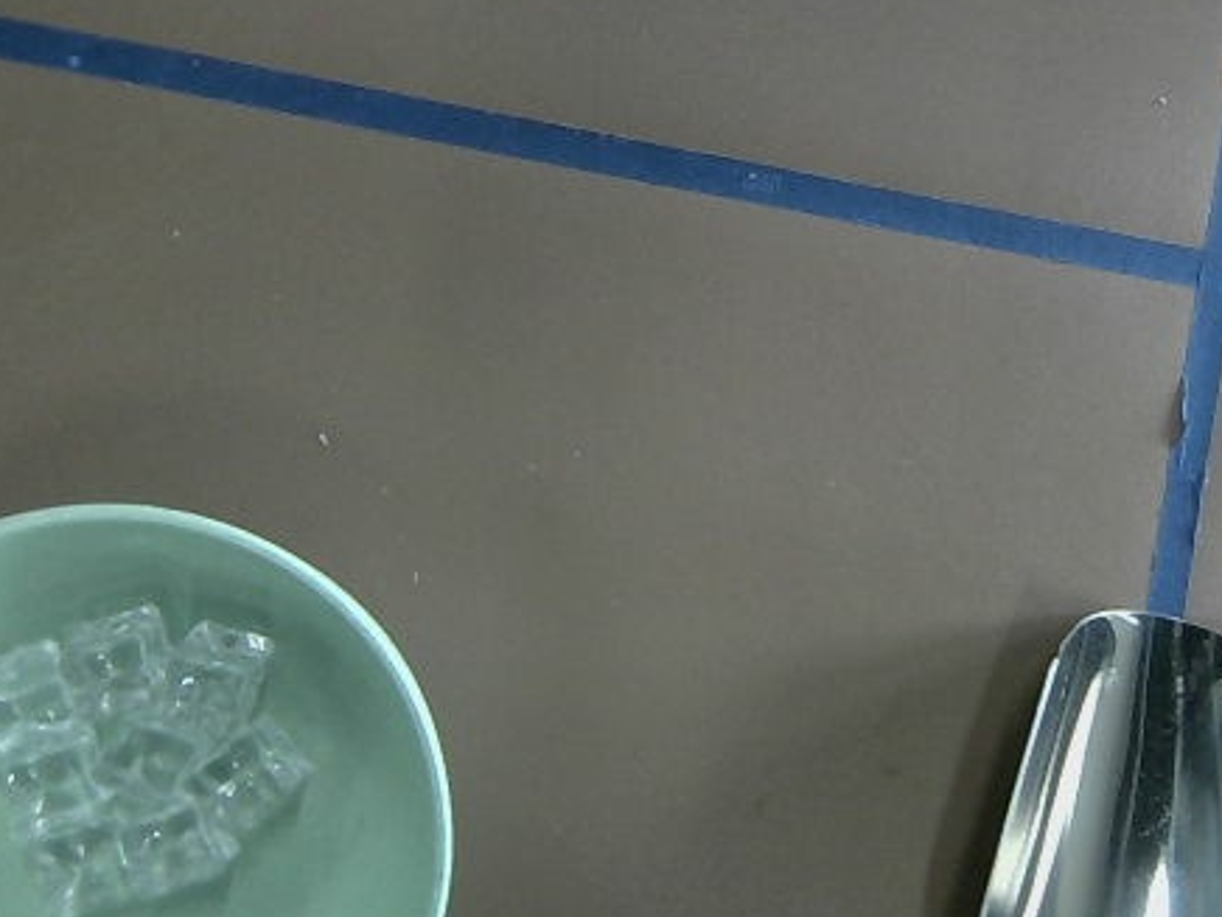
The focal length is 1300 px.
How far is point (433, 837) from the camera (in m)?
0.283
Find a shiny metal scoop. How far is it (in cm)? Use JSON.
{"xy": [1167, 904], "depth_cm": 30.3}
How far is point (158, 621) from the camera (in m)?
0.297
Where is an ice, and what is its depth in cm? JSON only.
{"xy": [245, 783], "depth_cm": 30.0}
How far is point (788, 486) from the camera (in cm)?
32.2
